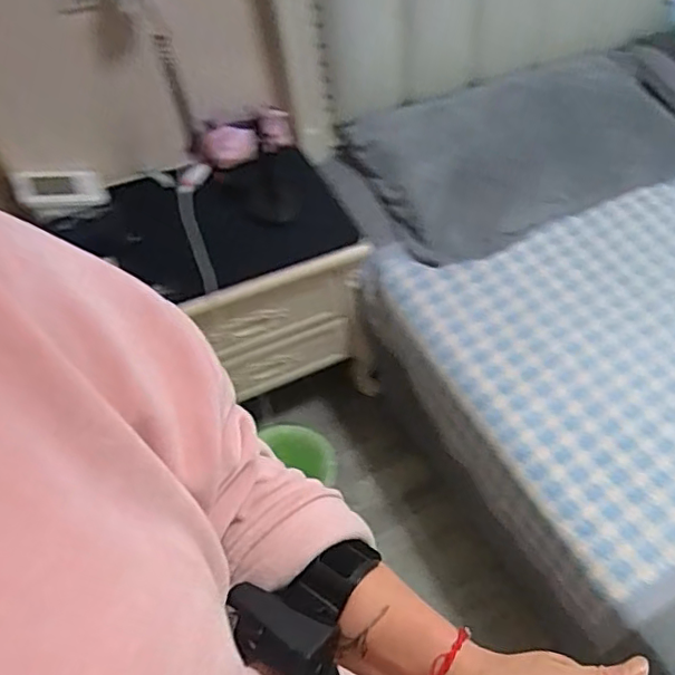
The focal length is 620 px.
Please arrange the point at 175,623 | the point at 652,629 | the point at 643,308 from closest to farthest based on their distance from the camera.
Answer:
the point at 175,623, the point at 652,629, the point at 643,308

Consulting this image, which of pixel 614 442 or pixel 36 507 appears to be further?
pixel 614 442

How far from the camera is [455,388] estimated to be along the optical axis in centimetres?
113.5

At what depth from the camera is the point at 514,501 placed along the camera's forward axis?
3.356 ft

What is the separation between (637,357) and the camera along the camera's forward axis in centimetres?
109.2

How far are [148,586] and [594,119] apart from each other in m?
1.429

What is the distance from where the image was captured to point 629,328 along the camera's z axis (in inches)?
44.96

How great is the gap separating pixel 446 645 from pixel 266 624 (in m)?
0.100

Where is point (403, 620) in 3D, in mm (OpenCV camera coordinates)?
(39, 164, 344)

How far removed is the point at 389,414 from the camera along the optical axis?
1558 mm

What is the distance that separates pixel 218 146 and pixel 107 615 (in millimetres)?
1280

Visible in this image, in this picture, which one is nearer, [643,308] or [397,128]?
[643,308]

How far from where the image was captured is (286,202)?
1360 millimetres

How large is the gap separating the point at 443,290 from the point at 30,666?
1108 millimetres

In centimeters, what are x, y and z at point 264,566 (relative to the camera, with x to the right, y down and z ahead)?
(-4.0, 13.7, 37.2)

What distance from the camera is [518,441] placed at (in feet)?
3.379

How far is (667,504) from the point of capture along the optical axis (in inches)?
35.09

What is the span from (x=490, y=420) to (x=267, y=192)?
669 mm

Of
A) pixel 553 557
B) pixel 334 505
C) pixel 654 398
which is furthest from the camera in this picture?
pixel 654 398

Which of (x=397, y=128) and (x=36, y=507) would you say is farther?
(x=397, y=128)

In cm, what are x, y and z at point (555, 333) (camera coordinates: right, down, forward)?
(42.4, -0.6, 115.0)

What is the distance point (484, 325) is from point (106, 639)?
40.62 inches

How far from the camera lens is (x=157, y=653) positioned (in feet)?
0.834
